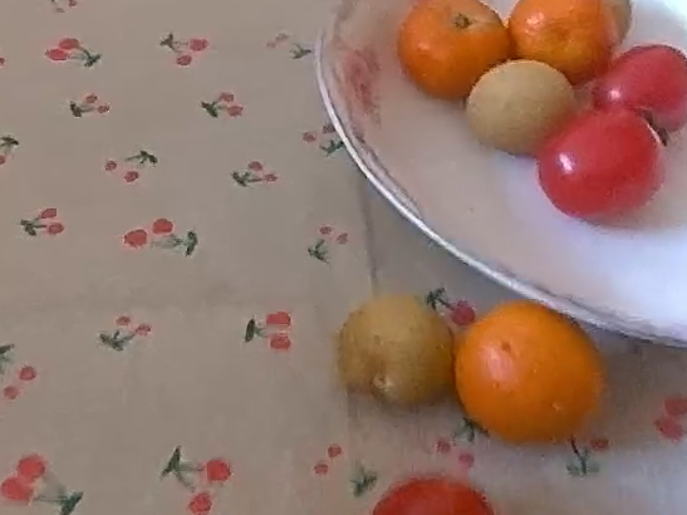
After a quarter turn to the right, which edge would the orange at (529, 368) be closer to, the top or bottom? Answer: bottom
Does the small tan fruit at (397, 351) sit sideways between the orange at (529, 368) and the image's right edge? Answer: no
